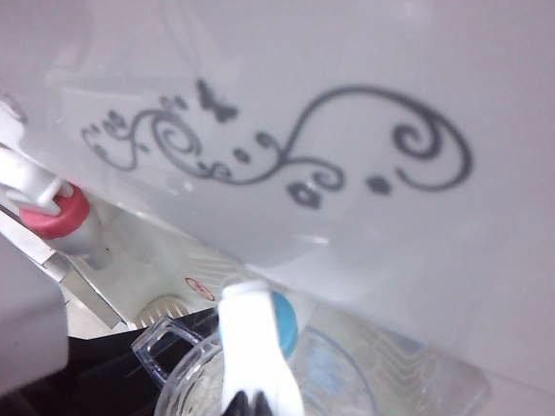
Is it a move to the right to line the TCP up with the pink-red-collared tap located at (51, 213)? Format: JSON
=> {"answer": false}
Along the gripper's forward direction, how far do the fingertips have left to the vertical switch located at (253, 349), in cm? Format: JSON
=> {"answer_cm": 1.3}
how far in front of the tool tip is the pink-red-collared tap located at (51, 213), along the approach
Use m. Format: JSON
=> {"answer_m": 0.086}
